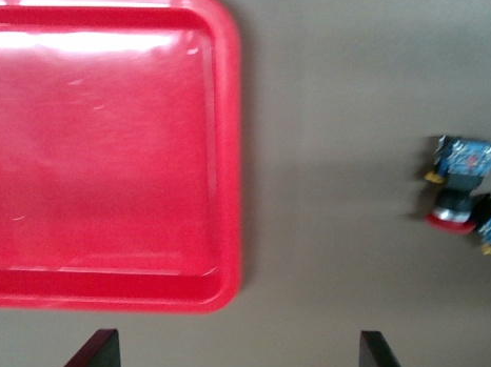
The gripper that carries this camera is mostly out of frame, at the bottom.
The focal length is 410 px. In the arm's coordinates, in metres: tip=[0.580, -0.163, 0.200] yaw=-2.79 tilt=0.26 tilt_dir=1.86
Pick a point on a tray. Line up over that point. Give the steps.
Tray: at (74, 145)
Where the gripper would land: (257, 193)
Offset right in the image ≈ -0.152 m
Offset up in the image ≈ 0.046 m
Image right, in the arm's axes = (cos(yaw), sin(yaw)) = (cos(-2.79), sin(-2.79)) = (-0.939, -0.344)
Image up, in the arm's axes = (-sin(yaw), cos(yaw)) = (0.344, -0.939)
Move = offset right * image right + offset up * image up = -0.152 * (-0.939, -0.344) + 0.046 * (0.344, -0.939) = (0.159, 0.009) m
Goal = tip + move = (0.580, -0.163) + (0.159, 0.009) = (0.739, -0.154) m
Length of the move = sqrt(0.159^2 + 0.009^2) = 0.159 m
Lined up before the move (within 0.02 m)? 0.159 >= 0.02, so no
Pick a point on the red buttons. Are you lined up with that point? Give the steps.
Red buttons: at (457, 181)
Where the gripper would land: (257, 193)
Offset right in the image ≈ 0.160 m
Offset up in the image ≈ 0.018 m
Image right, in the arm's axes = (cos(yaw), sin(yaw)) = (cos(-2.79), sin(-2.79)) = (-0.939, -0.344)
Image up, in the arm's axes = (-sin(yaw), cos(yaw)) = (0.344, -0.939)
Move = offset right * image right + offset up * image up = 0.160 * (-0.939, -0.344) + 0.018 * (0.344, -0.939) = (-0.144, -0.072) m
Goal = tip + move = (0.580, -0.163) + (-0.144, -0.072) = (0.436, -0.235) m
Length of the move = sqrt((-0.144)^2 + (-0.072)^2) = 0.161 m
Lined up (within 0.02 m)? 0.161 >= 0.02, so no
